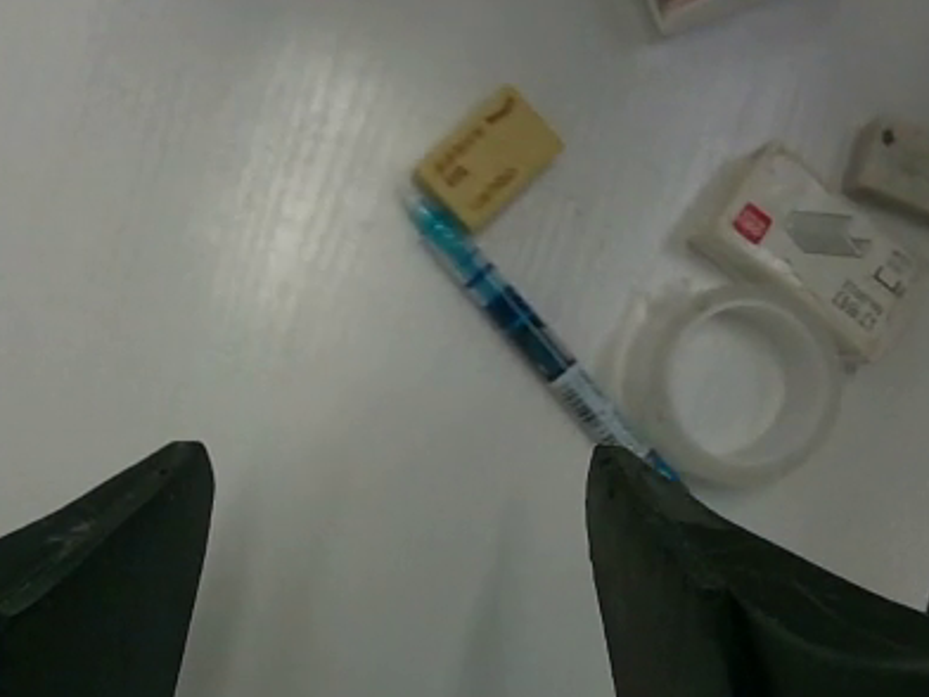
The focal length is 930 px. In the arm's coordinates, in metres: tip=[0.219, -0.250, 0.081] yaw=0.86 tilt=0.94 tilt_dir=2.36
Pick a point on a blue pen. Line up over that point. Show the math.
Blue pen: at (453, 247)
Spot straight below the gripper: (375, 442)
Offset right in the picture ≈ 0.019 m
Offset up in the picture ≈ 0.048 m
Picture right, in the arm's axes = (cos(yaw), sin(yaw)) = (cos(0.86), sin(0.86)) = (0.652, 0.758)
Picture up, in the arm's axes = (-sin(yaw), cos(yaw)) = (-0.758, 0.652)
Move = offset right * picture right + offset up * picture up = 0.019 * (0.652, 0.758) + 0.048 * (-0.758, 0.652) = (-0.024, 0.046) m
Goal = tip + move = (0.219, -0.250) + (-0.024, 0.046) = (0.195, -0.204) m
Distance to move = sqrt((-0.024)^2 + 0.046^2) = 0.052 m
Lined up to begin with (within 0.02 m)? 0.052 >= 0.02, so no
